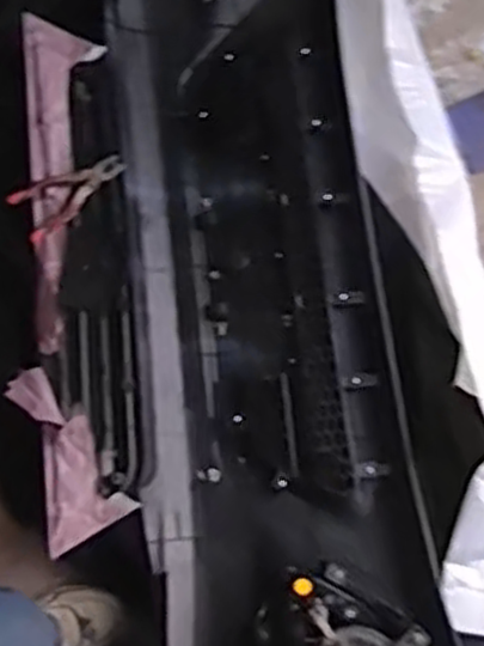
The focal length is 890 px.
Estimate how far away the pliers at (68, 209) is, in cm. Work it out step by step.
Opposite edges: (36, 224), (124, 168)
Actual size across the view ≈ 17.3 cm
Size in the image = √((124 - 36)² + (224 - 168)²) = 104 px
Depth = focal length · actual size / size in the image = 890 · 17.3 / 104 = 148.0 cm
